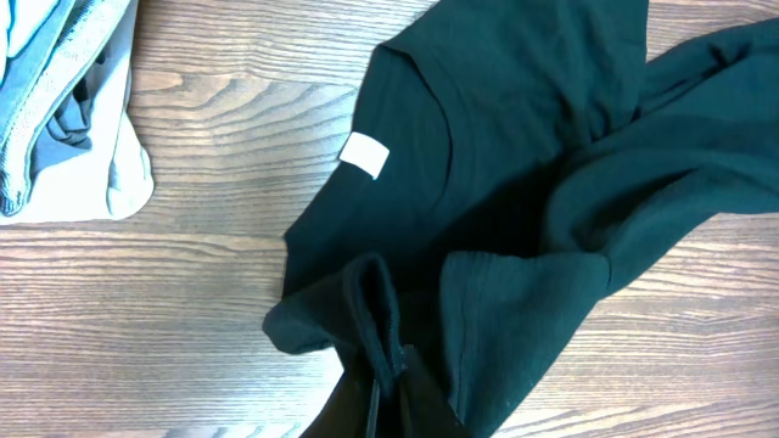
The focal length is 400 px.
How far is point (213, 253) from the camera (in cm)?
31.3
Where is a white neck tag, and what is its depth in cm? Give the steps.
Position in the image: (363, 152)
Edge pixels: (346, 143), (383, 164)
Apparent span = √((383 - 346)² + (164 - 143)²) = 43 px
True span ≈ 3.4 cm
Depth = focal length × true span / apparent span = 400 × 3.4 / 43 = 31.6 cm
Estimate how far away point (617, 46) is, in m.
0.329
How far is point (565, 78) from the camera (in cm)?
32.6
